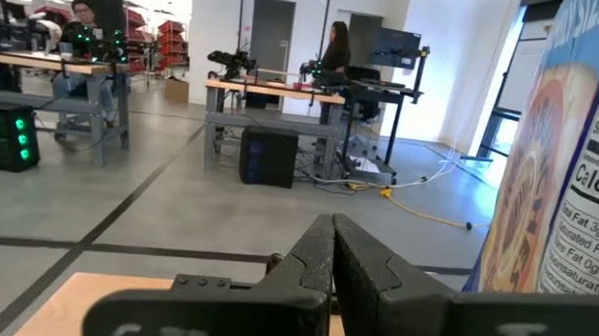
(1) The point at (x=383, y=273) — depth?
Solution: ~2.5 inches
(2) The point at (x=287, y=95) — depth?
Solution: ~104.2 inches
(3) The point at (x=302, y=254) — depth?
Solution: ~2.9 inches
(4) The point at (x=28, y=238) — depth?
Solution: ~69.7 inches
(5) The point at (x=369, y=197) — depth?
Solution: ~115.1 inches
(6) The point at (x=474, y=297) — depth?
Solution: ~1.4 inches
